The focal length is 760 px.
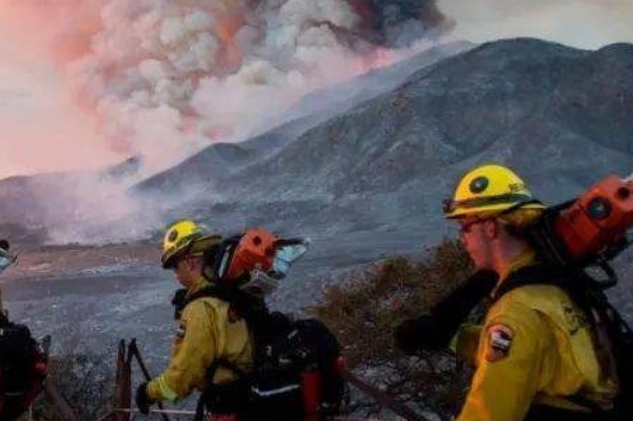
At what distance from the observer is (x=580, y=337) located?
9.49 ft

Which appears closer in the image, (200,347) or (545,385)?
(545,385)

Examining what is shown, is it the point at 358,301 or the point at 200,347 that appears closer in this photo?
the point at 200,347

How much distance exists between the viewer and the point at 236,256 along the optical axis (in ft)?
13.2

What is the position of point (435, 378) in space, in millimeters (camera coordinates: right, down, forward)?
(1805, 2674, 12943)

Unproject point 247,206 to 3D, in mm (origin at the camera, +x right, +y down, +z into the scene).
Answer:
(-7194, -387, 76505)

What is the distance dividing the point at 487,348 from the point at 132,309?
3537cm

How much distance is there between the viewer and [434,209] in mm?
64188

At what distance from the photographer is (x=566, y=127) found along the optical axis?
85.8 m

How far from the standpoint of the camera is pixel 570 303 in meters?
2.96

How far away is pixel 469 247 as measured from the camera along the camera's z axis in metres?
3.13

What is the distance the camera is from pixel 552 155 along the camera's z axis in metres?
77.5

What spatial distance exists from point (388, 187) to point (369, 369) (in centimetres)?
6109

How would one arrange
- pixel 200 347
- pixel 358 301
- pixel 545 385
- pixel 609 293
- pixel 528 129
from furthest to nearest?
pixel 528 129 → pixel 609 293 → pixel 358 301 → pixel 200 347 → pixel 545 385

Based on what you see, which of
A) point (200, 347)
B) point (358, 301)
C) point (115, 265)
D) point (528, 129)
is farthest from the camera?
point (528, 129)

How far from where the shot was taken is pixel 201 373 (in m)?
3.90

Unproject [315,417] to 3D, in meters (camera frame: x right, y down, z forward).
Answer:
(-0.03, 1.04, 3.95)

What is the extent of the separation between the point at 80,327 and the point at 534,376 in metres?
32.7

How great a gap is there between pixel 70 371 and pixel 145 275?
35.5 metres

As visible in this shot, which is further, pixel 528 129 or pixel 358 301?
pixel 528 129

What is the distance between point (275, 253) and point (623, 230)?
1.83 metres

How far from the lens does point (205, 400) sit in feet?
13.3

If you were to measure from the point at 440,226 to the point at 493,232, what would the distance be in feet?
174
